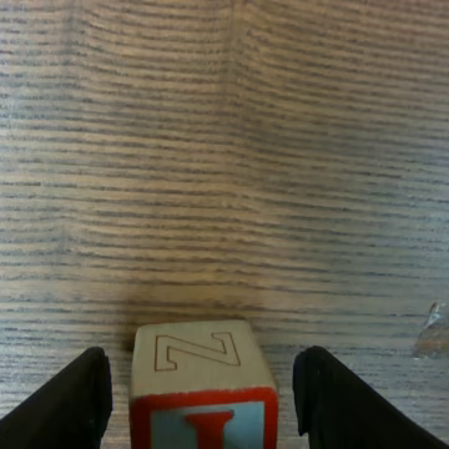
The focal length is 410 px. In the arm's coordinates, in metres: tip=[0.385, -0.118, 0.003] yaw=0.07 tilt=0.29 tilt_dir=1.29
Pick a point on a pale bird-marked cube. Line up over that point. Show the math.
Pale bird-marked cube: at (203, 392)
Where the gripper would land: (206, 369)
Offset right in the picture ≈ -0.002 m
Offset up in the picture ≈ 0.002 m
Picture right, in the arm's axes = (cos(yaw), sin(yaw)) = (cos(0.07), sin(0.07)) = (0.998, 0.070)
Picture up, in the arm's axes = (-sin(yaw), cos(yaw)) = (-0.070, 0.998)
Move = offset right × picture right + offset up × picture up = -0.002 × (0.998, 0.070) + 0.002 × (-0.070, 0.998) = (-0.002, 0.002) m
New position = tip + move = (0.385, -0.118) + (-0.002, 0.002) = (0.383, -0.116) m
Distance to move = √((-0.002)² + 0.002²) = 0.003 m
Lined up already (within 0.02 m)? 0.003 < 0.02, so yes
